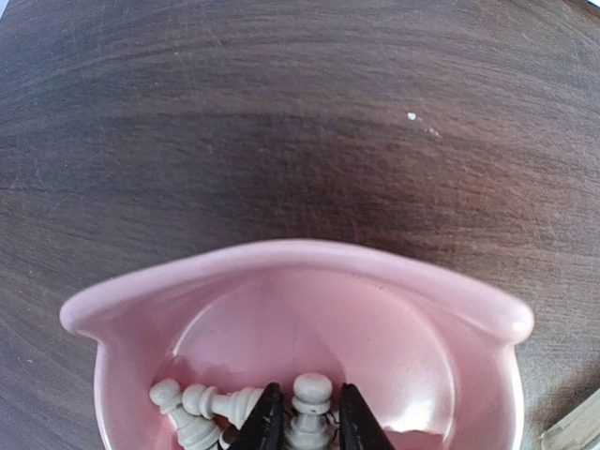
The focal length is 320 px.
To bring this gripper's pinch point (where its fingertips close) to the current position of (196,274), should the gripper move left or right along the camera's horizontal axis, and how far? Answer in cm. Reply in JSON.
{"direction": "left", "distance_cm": 2.5}

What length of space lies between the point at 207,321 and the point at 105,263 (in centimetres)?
5.4

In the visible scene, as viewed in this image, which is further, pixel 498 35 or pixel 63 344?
pixel 63 344

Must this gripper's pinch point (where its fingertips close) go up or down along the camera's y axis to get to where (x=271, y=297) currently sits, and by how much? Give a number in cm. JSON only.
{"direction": "up", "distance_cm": 3.3}

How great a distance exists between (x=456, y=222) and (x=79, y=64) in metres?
0.180

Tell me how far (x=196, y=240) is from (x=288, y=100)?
59 millimetres

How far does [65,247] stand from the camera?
11.3cm

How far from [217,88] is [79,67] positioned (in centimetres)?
8.2

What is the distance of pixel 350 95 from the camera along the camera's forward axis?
0.101 m

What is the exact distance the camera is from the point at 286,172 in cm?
10.4

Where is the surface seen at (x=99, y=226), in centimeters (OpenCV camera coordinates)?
(-8.6, -0.3, 11.1)

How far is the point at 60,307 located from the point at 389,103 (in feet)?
0.543

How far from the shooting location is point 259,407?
76mm

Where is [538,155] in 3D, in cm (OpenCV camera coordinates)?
(8.7, -3.0, 9.5)

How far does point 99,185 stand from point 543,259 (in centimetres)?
17.8

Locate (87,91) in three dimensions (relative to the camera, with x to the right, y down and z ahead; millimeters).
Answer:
(-101, -65, 110)

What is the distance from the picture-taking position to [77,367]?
0.115 metres

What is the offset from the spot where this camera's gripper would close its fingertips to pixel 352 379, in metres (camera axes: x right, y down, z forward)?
(0.013, -0.005, 0.004)

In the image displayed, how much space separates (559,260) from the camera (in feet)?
0.315

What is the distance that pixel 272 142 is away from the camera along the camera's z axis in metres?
0.104

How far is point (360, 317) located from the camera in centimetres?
9.6

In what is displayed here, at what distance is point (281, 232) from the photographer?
104mm

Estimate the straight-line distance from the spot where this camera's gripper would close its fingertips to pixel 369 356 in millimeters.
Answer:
23
